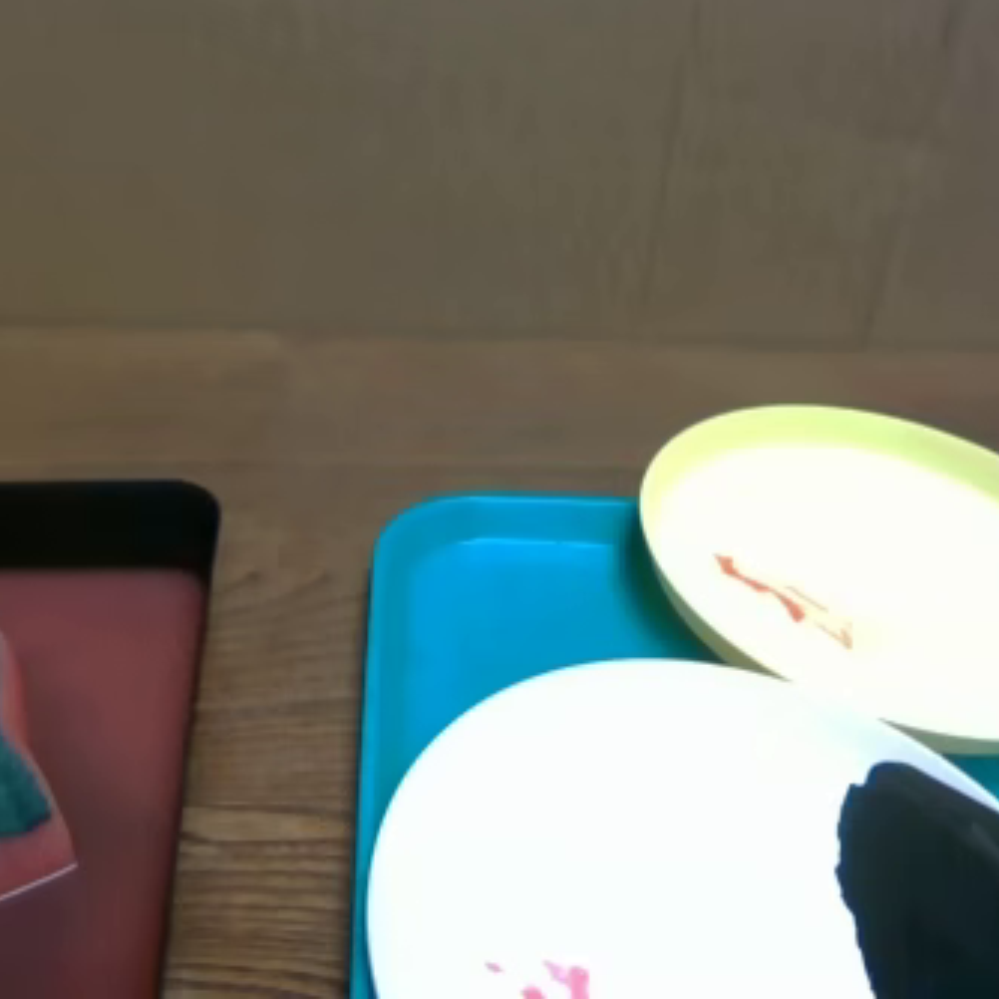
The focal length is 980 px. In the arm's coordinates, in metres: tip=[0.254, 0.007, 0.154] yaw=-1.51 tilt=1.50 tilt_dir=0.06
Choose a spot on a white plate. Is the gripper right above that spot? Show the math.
White plate: pixel (608, 830)
Where the gripper would land: below the picture
Error right in the picture ≈ 0.075 m
Error up in the picture ≈ 0.130 m
Picture right, in the arm's axes = (cos(yaw), sin(yaw)) = (cos(-1.51), sin(-1.51)) = (0.061, -0.998)
Picture up, in the arm's axes = (-sin(yaw), cos(yaw)) = (0.998, 0.061)
Move = error right × picture right + error up × picture up = 0.075 × (0.061, -0.998) + 0.130 × (0.998, 0.061) = (0.134, -0.067) m
Goal = tip + move = (0.254, 0.007) + (0.134, -0.067) = (0.388, -0.060) m
Distance to move = √(0.134² + (-0.067)²) = 0.150 m
Lined up (within 0.02 m)? 0.150 ≥ 0.02, so no
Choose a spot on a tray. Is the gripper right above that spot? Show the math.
Tray: pixel (515, 593)
Where the gripper would land: below the picture
Error right in the picture ≈ 0.061 m
Error up in the picture ≈ 0.244 m
Picture right, in the arm's axes = (cos(yaw), sin(yaw)) = (cos(-1.51), sin(-1.51)) = (0.061, -0.998)
Picture up, in the arm's axes = (-sin(yaw), cos(yaw)) = (0.998, 0.061)
Move = error right × picture right + error up × picture up = 0.061 × (0.061, -0.998) + 0.244 × (0.998, 0.061) = (0.247, -0.046) m
Goal = tip + move = (0.254, 0.007) + (0.247, -0.046) = (0.501, -0.039) m
Distance to move = √(0.247² + (-0.046)²) = 0.251 m
Lined up (within 0.02 m)? 0.251 ≥ 0.02, so no
